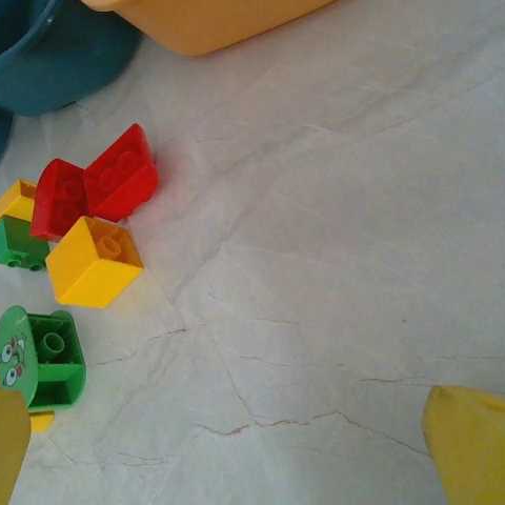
Q: If someone at the camera is told to take the rightmost of the two, which do they pick, the green lego @ <8, 244> or the red lego @ <121, 179>?
A: The red lego.
Q: If we cropped this photo down to only its left half, would the yellow lego @ <95, 262> still be in it?
A: Yes.
Q: Counting pixel rows from the top of the image, which of the red lego @ <121, 179> or the yellow lego @ <95, 262> has the lower row index?
A: The red lego.
